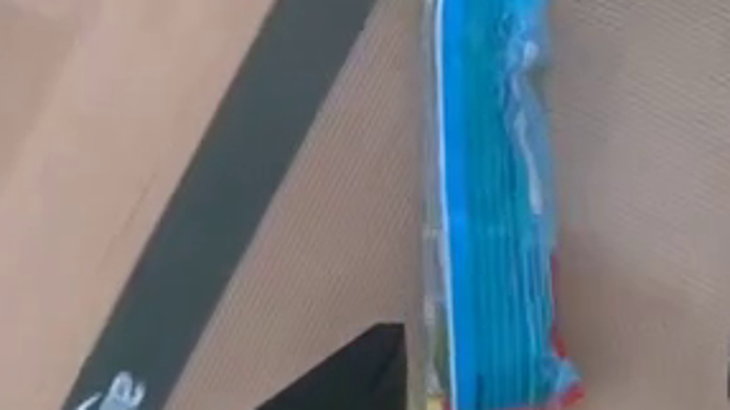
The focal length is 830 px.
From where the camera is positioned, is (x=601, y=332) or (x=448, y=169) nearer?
(x=448, y=169)

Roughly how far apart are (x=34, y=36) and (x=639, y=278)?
181mm

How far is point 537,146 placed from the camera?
20.6 centimetres

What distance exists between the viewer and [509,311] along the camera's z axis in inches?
7.63

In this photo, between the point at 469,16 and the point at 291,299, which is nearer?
the point at 469,16

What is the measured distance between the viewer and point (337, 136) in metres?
0.229

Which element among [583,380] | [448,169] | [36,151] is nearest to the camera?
[448,169]

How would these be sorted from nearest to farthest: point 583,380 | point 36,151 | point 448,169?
1. point 448,169
2. point 583,380
3. point 36,151

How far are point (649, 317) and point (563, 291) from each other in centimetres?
2.5

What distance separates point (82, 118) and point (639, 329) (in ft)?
0.538

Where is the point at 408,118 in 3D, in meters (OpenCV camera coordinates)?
(0.013, -0.024, 0.227)

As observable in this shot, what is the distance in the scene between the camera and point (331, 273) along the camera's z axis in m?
0.227

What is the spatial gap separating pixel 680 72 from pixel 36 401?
0.198 metres

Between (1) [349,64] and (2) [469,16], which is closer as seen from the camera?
(2) [469,16]

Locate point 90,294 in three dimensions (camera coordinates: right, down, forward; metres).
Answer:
(-0.074, 0.025, 0.236)

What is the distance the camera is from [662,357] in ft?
0.697

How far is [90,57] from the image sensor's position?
242 mm

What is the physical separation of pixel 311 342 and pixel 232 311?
2.3 centimetres

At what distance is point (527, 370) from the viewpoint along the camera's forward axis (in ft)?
0.636

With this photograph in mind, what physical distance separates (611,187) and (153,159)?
0.414ft

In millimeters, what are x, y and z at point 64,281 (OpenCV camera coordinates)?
(-81, 21, 237)

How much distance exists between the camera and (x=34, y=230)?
240mm

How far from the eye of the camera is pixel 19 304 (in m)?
0.238
